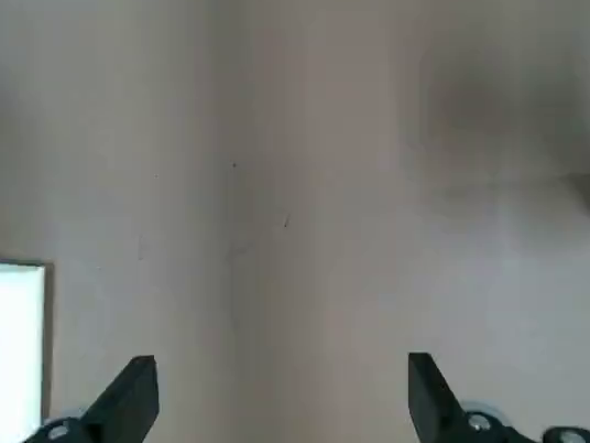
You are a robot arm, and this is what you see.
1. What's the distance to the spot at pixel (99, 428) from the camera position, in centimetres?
10.9 centimetres.
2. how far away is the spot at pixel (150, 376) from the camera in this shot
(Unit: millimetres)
139 millimetres.
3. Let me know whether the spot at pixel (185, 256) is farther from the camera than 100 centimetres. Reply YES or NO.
NO.
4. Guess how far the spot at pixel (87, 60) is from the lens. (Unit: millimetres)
539 millimetres.
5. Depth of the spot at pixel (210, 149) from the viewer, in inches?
21.5 inches.
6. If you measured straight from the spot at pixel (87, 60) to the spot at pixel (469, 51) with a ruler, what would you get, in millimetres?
483 millimetres.
